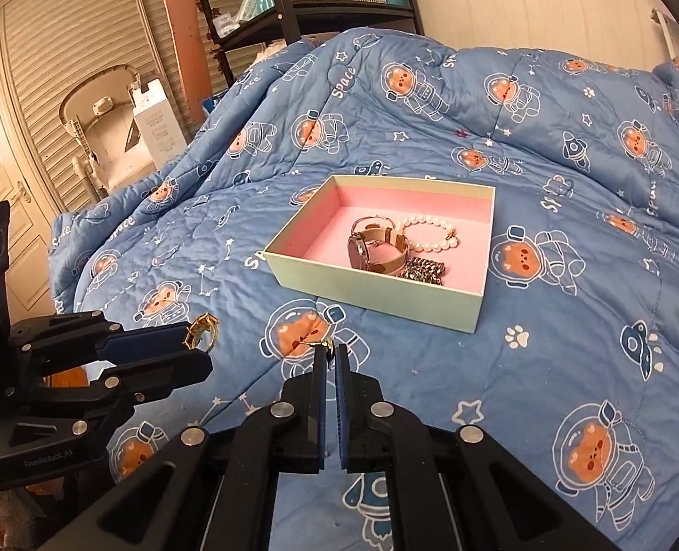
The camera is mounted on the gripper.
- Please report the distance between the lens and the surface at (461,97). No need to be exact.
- 0.40 m from the camera.
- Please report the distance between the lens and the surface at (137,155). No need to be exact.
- 1.13 m from the camera.
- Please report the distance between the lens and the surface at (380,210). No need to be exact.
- 0.35 m from the camera.
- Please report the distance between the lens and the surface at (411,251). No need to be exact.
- 0.30 m from the camera.
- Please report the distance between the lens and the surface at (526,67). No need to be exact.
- 0.34 m from the camera.
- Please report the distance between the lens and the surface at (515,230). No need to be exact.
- 0.27 m from the camera.
